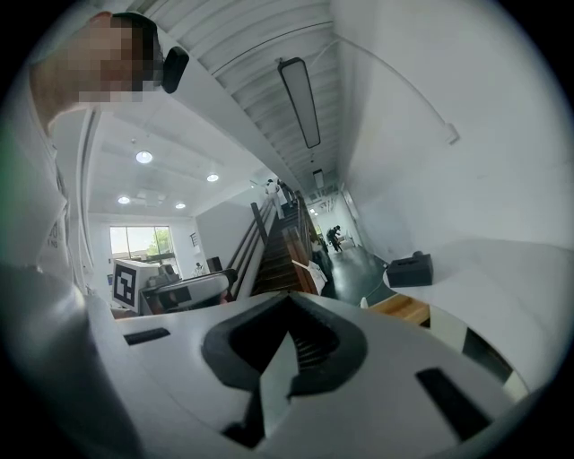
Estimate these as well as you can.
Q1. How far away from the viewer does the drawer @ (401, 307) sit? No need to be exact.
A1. roughly 0.6 metres

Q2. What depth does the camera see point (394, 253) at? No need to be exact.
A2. roughly 1.8 metres

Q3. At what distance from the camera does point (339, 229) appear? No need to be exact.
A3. roughly 5.4 metres

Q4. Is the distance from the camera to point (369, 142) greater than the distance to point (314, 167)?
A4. no

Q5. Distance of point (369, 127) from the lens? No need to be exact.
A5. roughly 1.1 metres

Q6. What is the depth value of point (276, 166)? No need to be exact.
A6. roughly 2.3 metres

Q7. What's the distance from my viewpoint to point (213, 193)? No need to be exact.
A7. roughly 6.8 metres

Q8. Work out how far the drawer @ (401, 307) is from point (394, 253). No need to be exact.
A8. roughly 1.6 metres

